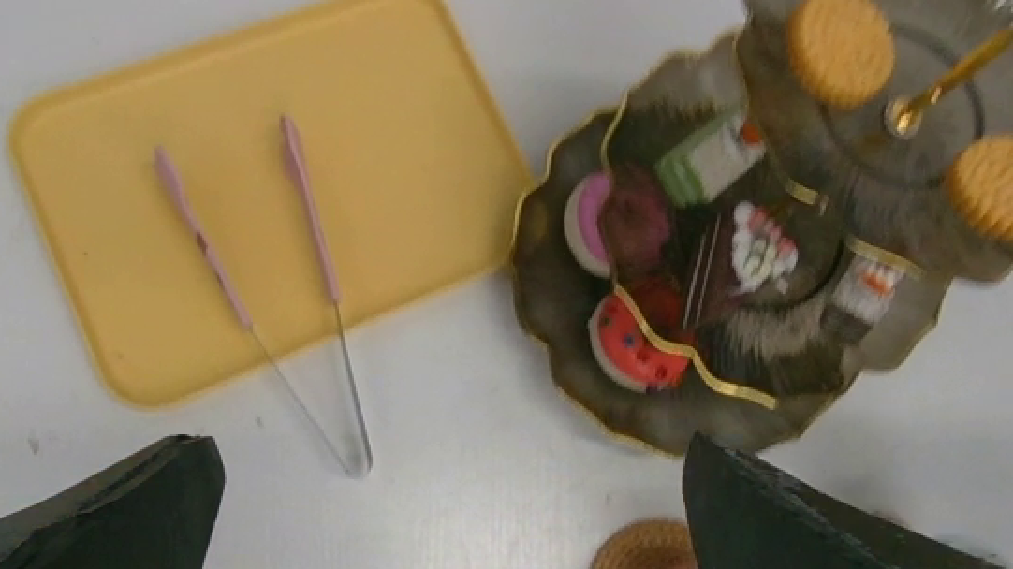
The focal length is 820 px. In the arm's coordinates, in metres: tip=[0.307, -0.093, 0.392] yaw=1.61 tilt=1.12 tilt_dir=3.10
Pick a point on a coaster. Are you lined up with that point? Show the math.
Coaster: pixel (645, 549)
Going straight down, the gripper lands at: (355, 523)
Gap right in the image ≈ 0.185 m
Gap up in the image ≈ -0.015 m
Image right, in the arm's axes = (cos(yaw), sin(yaw)) = (cos(1.61), sin(1.61)) = (-0.039, 0.999)
Image up, in the arm's axes = (-sin(yaw), cos(yaw)) = (-0.999, -0.039)
Move = gap right * image right + gap up * image up = 0.185 * (-0.039, 0.999) + (-0.015) * (-0.999, -0.039) = (0.008, 0.185) m
New position = tip + move = (0.307, -0.093) + (0.008, 0.185) = (0.315, 0.092) m
Distance to move = sqrt(0.008^2 + 0.185^2) = 0.185 m
Lined up (within 0.02 m)? 0.185 >= 0.02, so no
